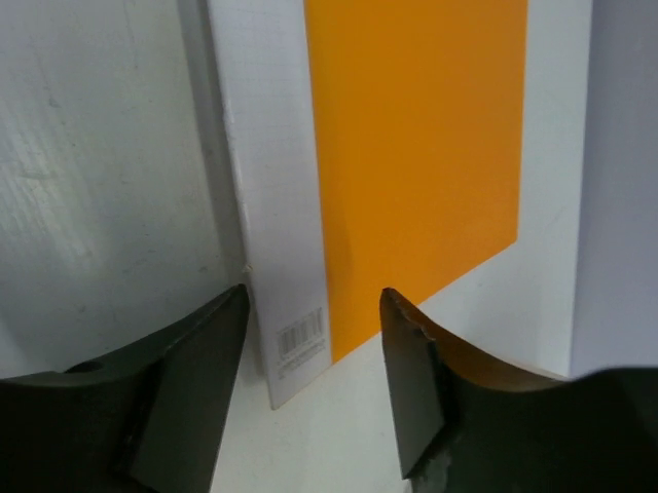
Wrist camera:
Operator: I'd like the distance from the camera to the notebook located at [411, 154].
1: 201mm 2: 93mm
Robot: 1: 201mm
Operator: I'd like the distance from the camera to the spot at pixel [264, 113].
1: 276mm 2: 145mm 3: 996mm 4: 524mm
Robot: 2: 145mm
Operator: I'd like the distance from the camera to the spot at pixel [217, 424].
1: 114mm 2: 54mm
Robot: 1: 114mm
